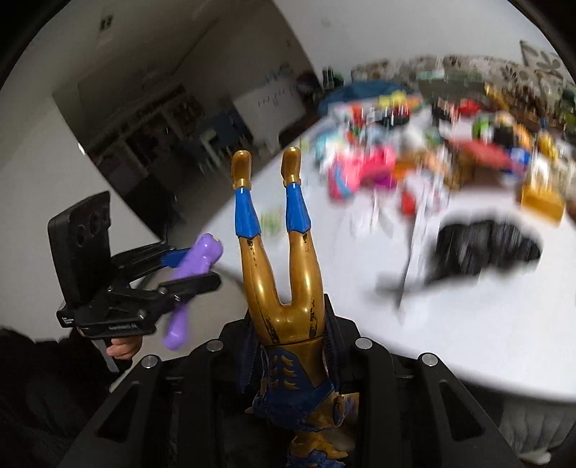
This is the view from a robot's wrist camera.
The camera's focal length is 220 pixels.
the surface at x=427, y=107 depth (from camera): 0.439 m
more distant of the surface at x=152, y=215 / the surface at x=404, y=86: the surface at x=152, y=215
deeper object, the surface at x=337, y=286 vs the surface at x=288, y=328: the surface at x=337, y=286
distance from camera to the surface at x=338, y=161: 0.338 m
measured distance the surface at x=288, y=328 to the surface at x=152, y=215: 2.722 m
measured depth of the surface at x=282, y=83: 2.662 m
